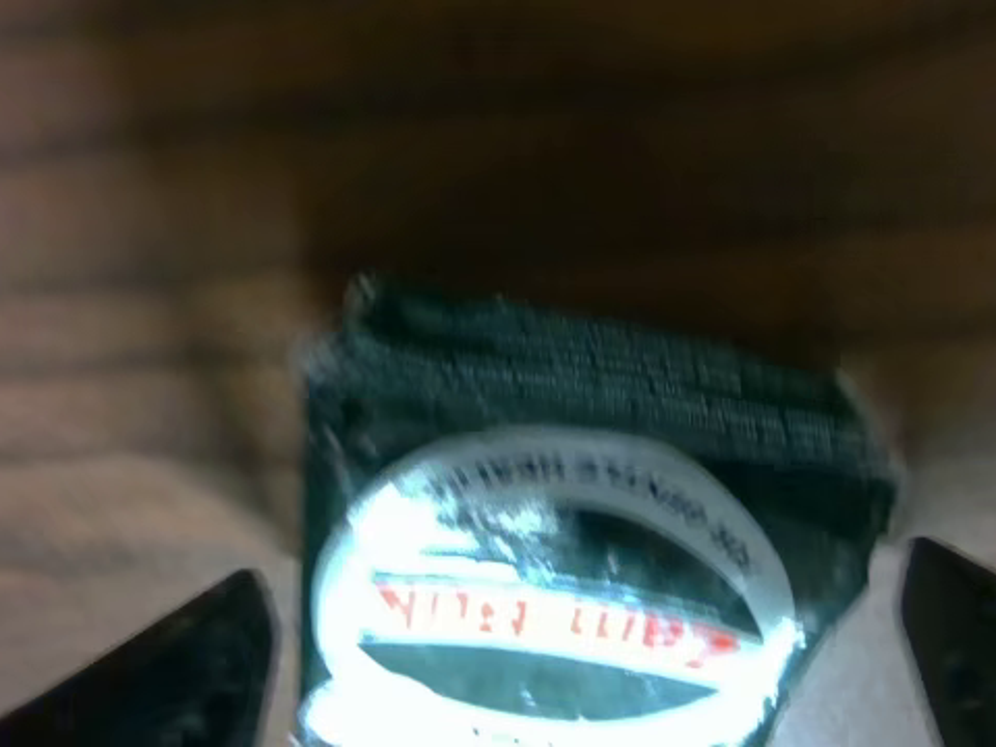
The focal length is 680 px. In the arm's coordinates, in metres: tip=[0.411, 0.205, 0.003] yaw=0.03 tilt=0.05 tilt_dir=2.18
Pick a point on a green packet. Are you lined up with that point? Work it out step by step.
Green packet: pixel (600, 499)
Spot straight below the gripper: (567, 617)
Offset right in the image ≈ 0.004 m
Offset up in the image ≈ 0.027 m
Image right, in the arm's axes = (cos(yaw), sin(yaw)) = (cos(0.03), sin(0.03)) = (1.000, 0.030)
Image up, in the arm's axes = (-sin(yaw), cos(yaw)) = (-0.030, 1.000)
Move = offset right × image right + offset up × image up = 0.004 × (1.000, 0.030) + 0.027 × (-0.030, 1.000) = (0.003, 0.027) m
New position = tip + move = (0.411, 0.205) + (0.003, 0.027) = (0.414, 0.232) m
Distance to move = √(0.003² + 0.027²) = 0.027 m
Lined up (within 0.02 m)? 0.027 ≥ 0.02, so no
